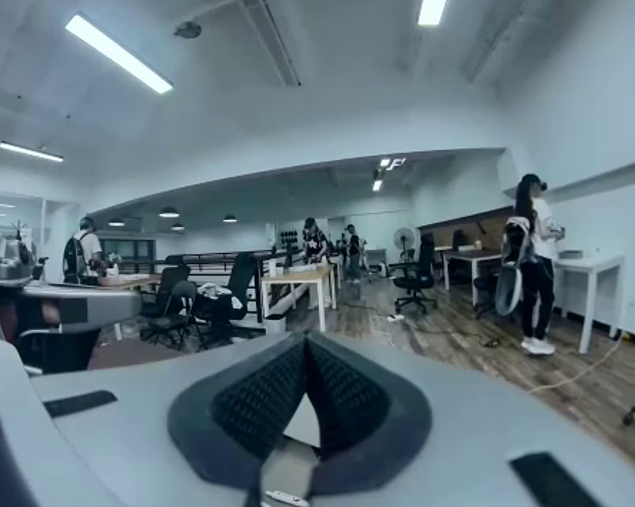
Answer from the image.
* **distance camera to the spot at pixel column 362, row 122 (meters):** 2.3
* **larger camera distance the spot at pixel column 192, row 202 or the spot at pixel column 196, row 49:** spot at pixel column 192, row 202
* **the spot at pixel column 258, row 174 depth (from camera) (meters):** 2.7
* **nearer the camera, the spot at pixel column 261, row 266 or the spot at pixel column 416, row 216:** spot at pixel column 261, row 266
* **measured depth of the spot at pixel column 439, row 326 (meters):** 2.4
